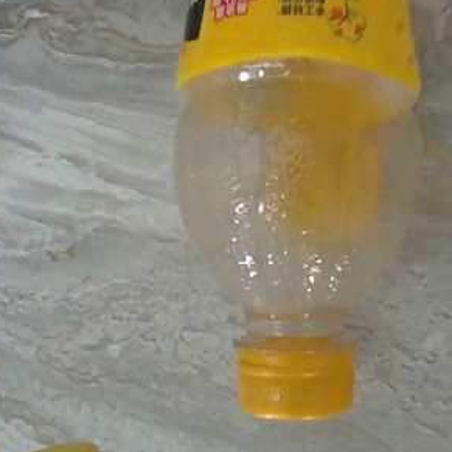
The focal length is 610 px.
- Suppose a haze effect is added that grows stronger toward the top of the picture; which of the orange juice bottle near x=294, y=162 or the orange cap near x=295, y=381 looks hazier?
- the orange juice bottle
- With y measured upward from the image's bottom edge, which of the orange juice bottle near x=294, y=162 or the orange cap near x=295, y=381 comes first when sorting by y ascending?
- the orange cap
